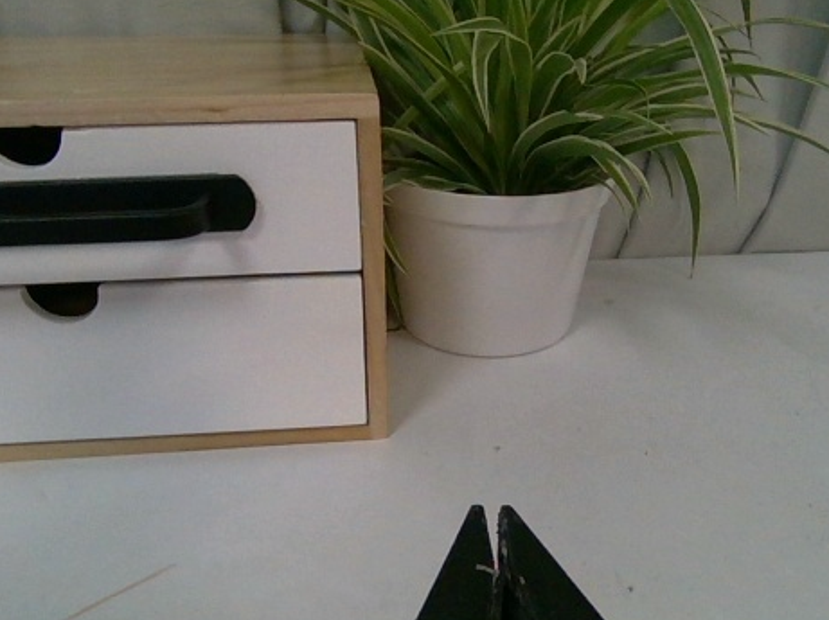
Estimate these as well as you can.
closer to TCP (the drawer @ (231, 353)/the potted plant) - The drawer.
